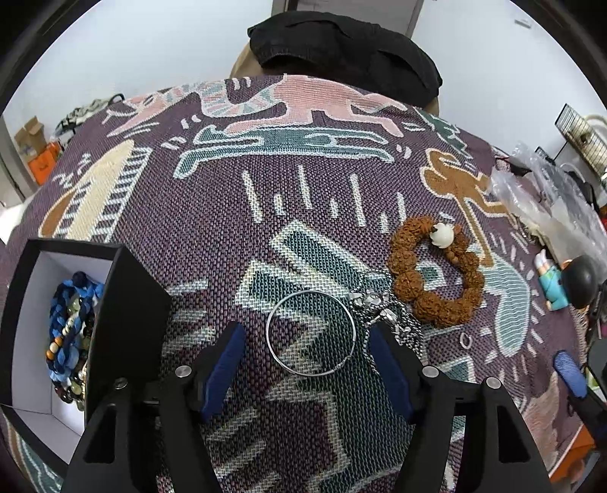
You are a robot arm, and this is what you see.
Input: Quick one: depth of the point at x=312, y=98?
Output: 10.8 inches.
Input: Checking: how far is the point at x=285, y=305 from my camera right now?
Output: 5.3 inches.
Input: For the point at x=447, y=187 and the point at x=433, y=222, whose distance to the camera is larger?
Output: The point at x=447, y=187.
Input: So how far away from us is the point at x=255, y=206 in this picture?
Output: 6.6 inches.
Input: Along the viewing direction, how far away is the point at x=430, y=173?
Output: 9.1 inches.
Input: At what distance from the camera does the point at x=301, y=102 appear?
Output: 10.6 inches.
